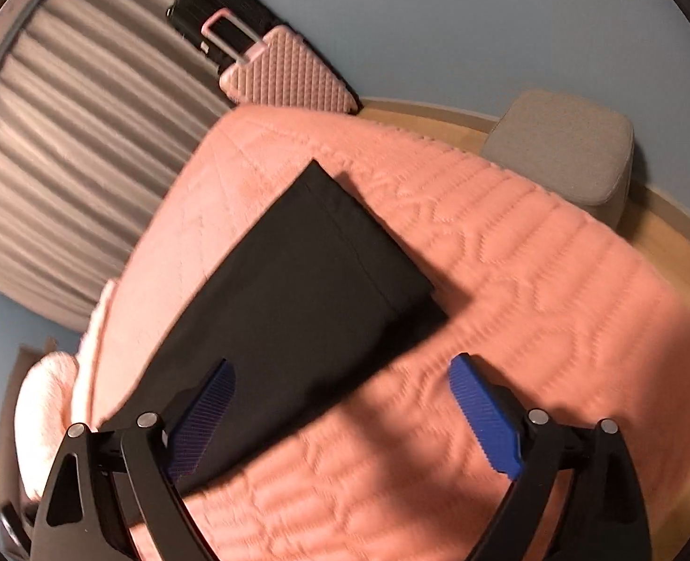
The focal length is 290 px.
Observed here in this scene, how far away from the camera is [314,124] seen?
0.314 metres

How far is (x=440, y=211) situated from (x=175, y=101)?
6.081ft

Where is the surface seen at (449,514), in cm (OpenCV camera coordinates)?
(4.1, 9.1, 7.9)

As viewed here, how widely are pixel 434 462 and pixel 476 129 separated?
114.9 centimetres

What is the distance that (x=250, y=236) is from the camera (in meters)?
0.254

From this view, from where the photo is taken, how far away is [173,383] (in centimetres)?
23.9

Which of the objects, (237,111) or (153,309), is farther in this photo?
(237,111)

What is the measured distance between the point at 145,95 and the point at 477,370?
6.491 feet

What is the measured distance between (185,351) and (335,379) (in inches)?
7.55

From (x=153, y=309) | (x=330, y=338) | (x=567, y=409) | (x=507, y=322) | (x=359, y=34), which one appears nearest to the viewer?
(x=567, y=409)

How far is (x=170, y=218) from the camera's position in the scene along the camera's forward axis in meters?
0.729

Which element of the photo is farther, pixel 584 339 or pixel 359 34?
pixel 359 34

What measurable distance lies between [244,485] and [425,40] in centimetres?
110.6

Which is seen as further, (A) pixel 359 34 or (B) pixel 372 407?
(A) pixel 359 34

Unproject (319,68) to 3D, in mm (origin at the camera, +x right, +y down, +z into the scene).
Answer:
(-129, -1117, 1213)

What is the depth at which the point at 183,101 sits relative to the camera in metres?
1.276

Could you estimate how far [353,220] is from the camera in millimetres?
173

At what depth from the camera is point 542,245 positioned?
105 millimetres

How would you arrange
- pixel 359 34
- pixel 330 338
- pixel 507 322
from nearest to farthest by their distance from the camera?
pixel 507 322
pixel 330 338
pixel 359 34

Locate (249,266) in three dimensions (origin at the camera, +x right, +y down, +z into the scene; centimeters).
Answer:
(-7.9, -1.2, 23.0)

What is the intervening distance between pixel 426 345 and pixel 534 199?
90 millimetres

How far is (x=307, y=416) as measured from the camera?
0.138m

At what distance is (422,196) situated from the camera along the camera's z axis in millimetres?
160
